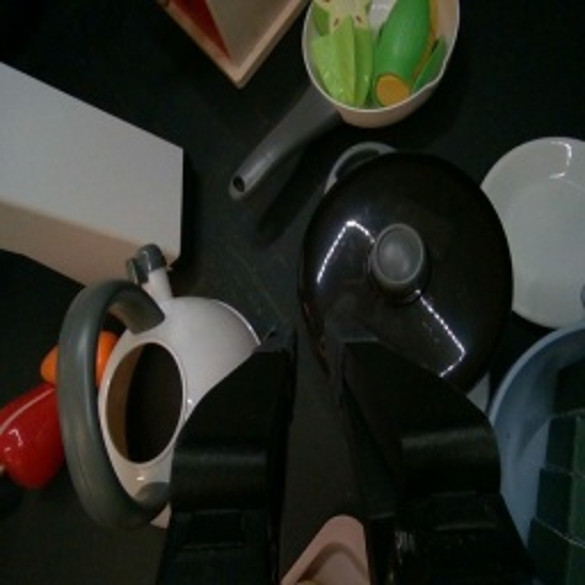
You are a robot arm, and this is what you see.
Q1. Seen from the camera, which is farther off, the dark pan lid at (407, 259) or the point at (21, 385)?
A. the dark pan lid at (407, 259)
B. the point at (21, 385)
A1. B

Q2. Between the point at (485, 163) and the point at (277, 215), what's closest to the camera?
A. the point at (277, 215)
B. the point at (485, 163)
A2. B

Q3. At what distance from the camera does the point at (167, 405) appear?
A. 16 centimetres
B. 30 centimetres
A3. B

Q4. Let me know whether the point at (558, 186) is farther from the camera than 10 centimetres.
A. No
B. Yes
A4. B

